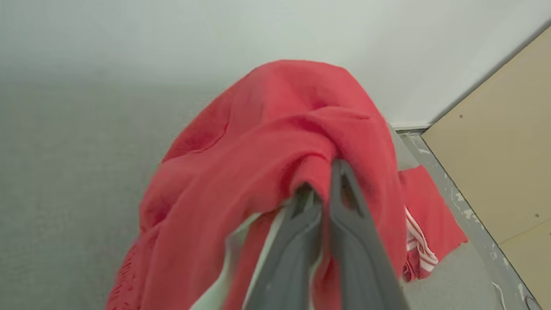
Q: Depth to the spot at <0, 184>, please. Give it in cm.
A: ~30.0 cm.
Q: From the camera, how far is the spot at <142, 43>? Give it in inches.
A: ~19.7 in.
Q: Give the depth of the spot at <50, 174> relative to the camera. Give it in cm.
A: ~32.5 cm.
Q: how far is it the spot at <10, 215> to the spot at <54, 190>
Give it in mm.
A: ~39 mm.
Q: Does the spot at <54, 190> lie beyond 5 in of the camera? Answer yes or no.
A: Yes.
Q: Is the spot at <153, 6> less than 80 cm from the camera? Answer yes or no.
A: Yes.
